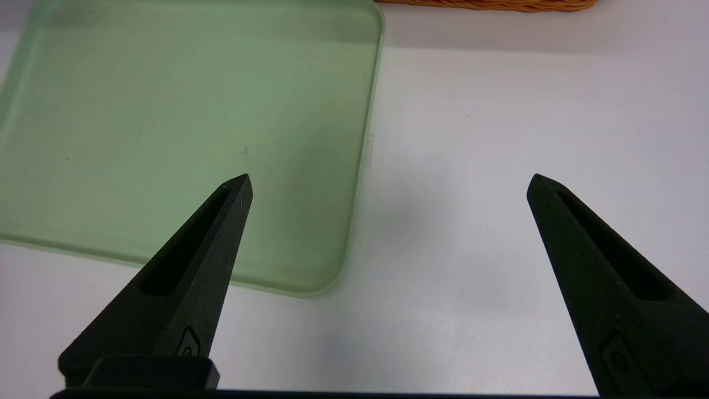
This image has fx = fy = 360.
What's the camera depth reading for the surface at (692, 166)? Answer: Around 26.7 cm
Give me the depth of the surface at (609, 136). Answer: Around 28.1 cm
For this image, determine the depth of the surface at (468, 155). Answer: Around 29.4 cm
